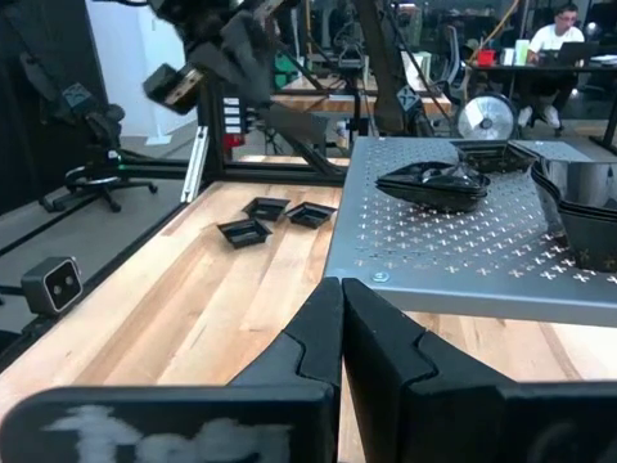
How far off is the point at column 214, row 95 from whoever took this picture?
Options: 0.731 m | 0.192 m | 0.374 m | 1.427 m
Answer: 0.731 m
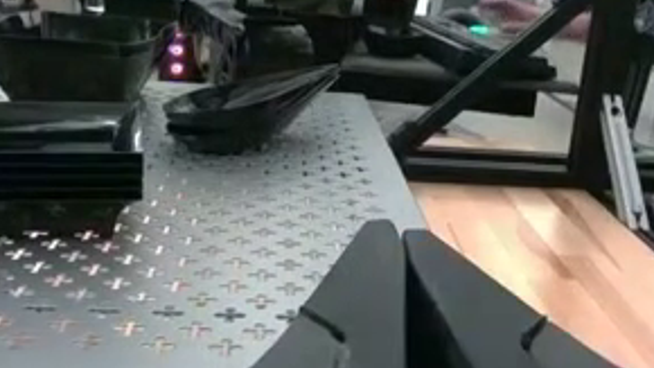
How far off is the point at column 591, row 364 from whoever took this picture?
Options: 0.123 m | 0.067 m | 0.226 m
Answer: 0.067 m
